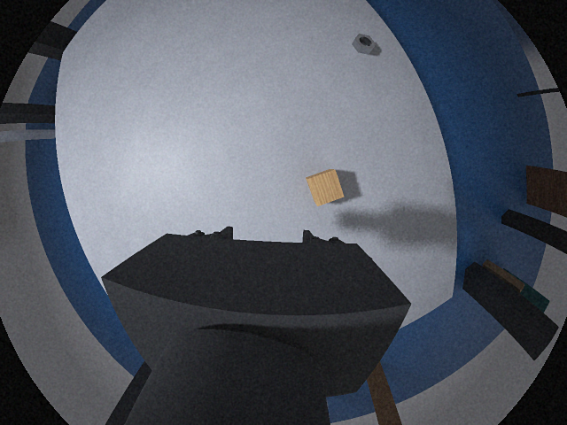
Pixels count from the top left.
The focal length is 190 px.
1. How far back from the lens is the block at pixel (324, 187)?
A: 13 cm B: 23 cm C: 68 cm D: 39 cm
B
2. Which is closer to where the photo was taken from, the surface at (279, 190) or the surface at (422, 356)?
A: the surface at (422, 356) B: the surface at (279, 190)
B
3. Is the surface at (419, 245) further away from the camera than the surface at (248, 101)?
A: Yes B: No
A
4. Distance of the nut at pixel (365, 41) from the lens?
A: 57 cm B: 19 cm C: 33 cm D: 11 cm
B
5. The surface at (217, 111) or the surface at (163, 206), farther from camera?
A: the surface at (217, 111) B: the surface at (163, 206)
B
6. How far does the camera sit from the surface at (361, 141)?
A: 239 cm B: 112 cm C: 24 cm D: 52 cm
C
